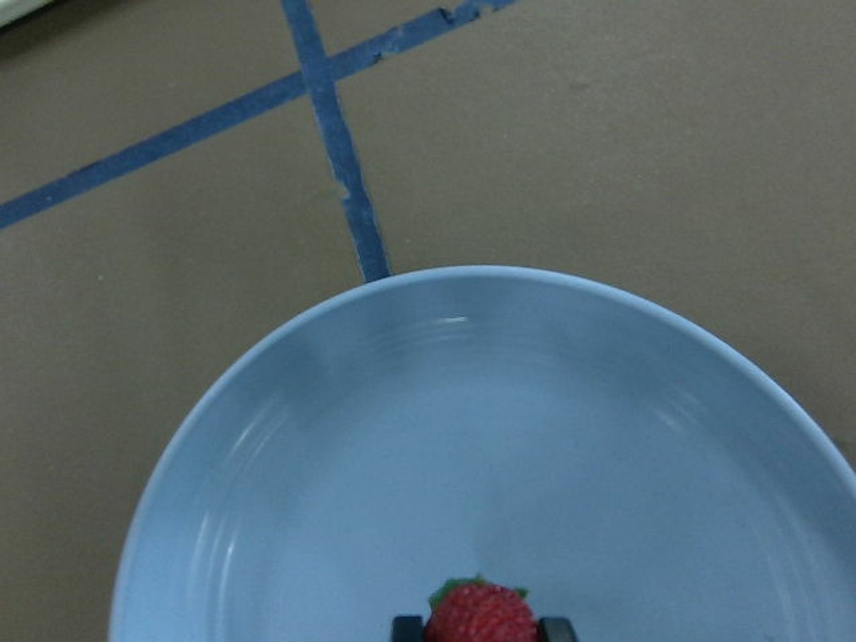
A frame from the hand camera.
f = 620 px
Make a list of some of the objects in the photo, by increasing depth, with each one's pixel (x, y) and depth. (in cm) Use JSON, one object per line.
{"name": "light blue plate", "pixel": [589, 447], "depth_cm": 17.0}
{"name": "blue tape", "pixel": [407, 36], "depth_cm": 20.7}
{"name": "blue tape", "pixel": [335, 131], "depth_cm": 20.8}
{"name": "blue tape", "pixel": [134, 157], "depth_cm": 22.5}

